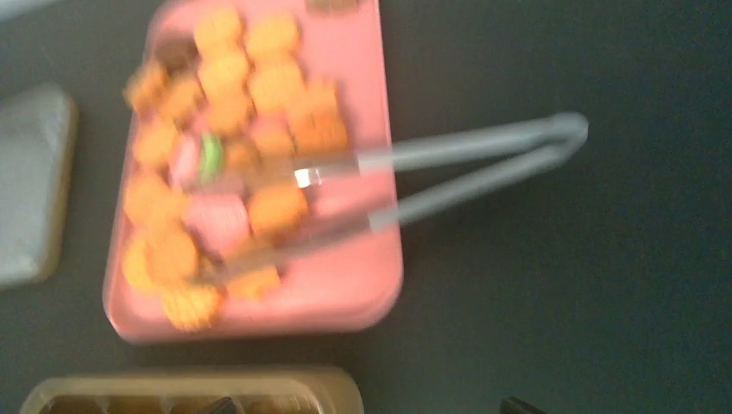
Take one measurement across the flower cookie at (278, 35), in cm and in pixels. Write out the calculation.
True span ~ 4.8 cm
Edges: (245, 45), (299, 29)
Span in pixels = sqrt((299 - 245)**2 + (45 - 29)**2) = 56 px
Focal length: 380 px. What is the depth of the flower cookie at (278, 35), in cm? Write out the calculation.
Distance = focal length * true span / span in pixels = 380 * 4.8 / 56 = 32.6 cm
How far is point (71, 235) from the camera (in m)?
0.316
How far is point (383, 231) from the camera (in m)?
0.237
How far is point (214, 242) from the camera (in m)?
0.256
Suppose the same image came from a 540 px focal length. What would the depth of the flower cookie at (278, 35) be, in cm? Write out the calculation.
Distance = focal length * true span / span in pixels = 540 * 4.8 / 56 = 46.3 cm
